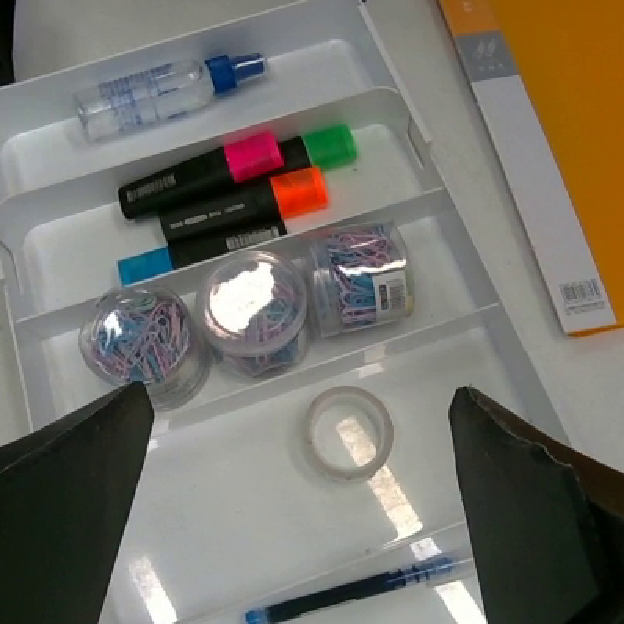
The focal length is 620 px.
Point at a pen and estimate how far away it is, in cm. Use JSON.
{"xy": [438, 566], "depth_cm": 32.8}
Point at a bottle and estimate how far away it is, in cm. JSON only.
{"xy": [130, 104], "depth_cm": 40.3}
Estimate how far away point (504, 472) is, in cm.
10.8
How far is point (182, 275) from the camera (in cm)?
35.9
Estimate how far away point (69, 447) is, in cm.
10.5
